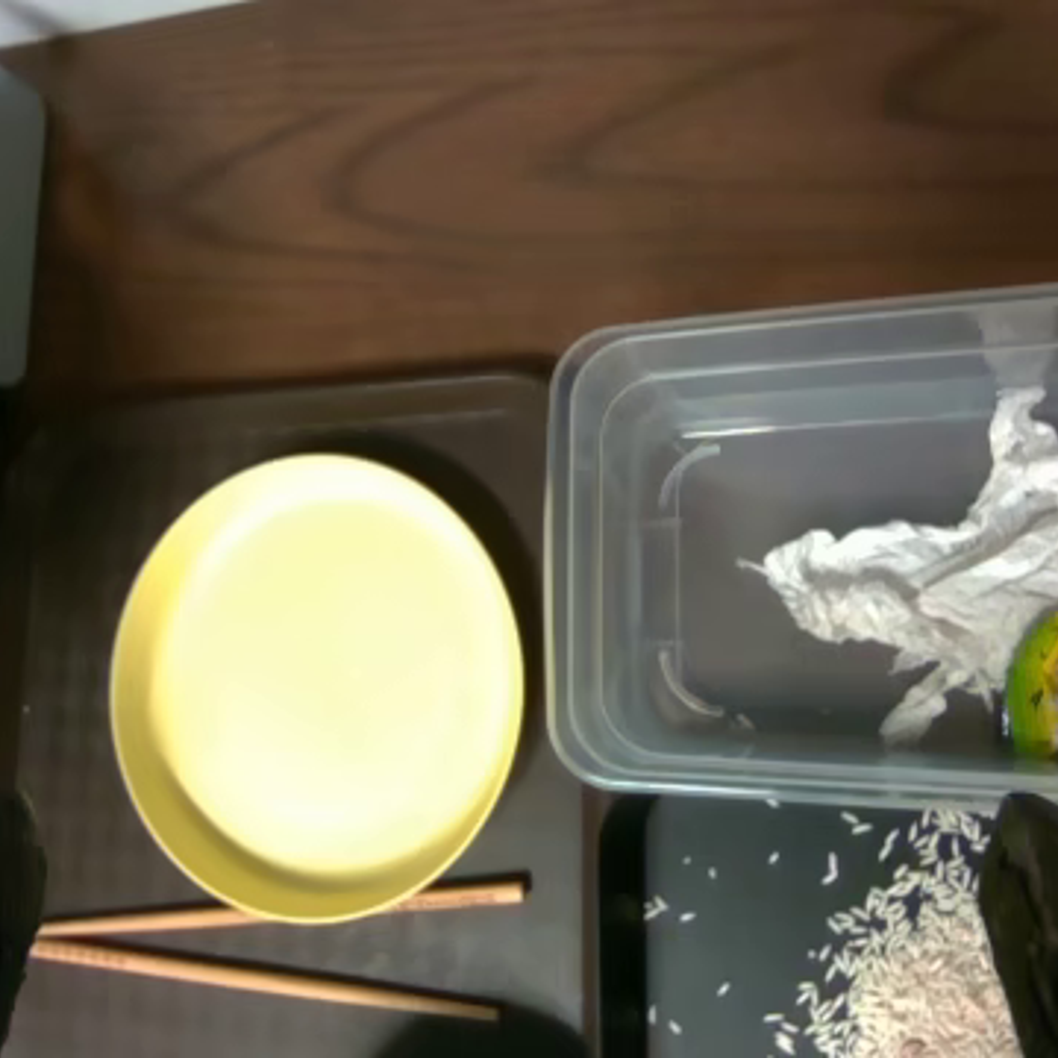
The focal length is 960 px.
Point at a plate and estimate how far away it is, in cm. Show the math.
Pixel: (315, 665)
Opposite edges: (317, 456), (317, 921)
Size in pixels = 921 - 456 = 465 px
Real size ≈ 18.6 cm
Distance = focal length × real size / size in pixels = 960 × 18.6 / 465 = 38.4 cm
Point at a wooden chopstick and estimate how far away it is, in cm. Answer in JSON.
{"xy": [277, 983], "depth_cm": 38.9}
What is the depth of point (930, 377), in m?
0.313
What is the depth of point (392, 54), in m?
0.439
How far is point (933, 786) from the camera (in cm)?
25.7
